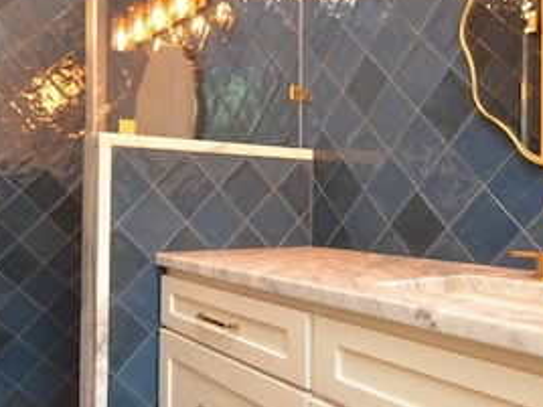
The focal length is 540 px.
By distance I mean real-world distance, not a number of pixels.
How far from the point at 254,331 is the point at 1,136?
1.81 m

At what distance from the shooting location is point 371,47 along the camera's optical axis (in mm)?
1724

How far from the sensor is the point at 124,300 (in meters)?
1.58

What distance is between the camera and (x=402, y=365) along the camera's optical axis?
85 cm

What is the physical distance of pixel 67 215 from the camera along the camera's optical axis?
2598mm

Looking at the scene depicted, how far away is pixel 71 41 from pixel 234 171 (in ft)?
4.51

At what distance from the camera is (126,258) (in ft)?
5.18

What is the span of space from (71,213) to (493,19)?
6.70 feet

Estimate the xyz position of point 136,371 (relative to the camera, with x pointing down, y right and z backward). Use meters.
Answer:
(0.49, -0.40, -1.60)

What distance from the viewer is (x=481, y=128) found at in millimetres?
1384

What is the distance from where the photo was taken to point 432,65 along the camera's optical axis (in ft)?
4.98

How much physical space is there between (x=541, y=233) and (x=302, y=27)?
1203mm

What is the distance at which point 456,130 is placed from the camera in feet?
4.74

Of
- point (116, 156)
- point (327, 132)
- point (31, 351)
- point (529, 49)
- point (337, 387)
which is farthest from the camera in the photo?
point (31, 351)

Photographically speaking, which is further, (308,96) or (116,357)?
(308,96)

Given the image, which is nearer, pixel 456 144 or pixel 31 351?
pixel 456 144

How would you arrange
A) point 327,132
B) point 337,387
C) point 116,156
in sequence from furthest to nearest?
point 327,132
point 116,156
point 337,387

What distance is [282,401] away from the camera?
1.12 metres

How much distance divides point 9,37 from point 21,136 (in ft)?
1.50

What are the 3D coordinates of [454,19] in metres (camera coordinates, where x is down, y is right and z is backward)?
(-0.51, 0.50, -1.46)

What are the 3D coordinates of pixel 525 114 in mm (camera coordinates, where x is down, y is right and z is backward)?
(-217, 616, -1286)

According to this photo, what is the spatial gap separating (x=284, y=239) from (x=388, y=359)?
1016mm

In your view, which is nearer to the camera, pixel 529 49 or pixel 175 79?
pixel 529 49
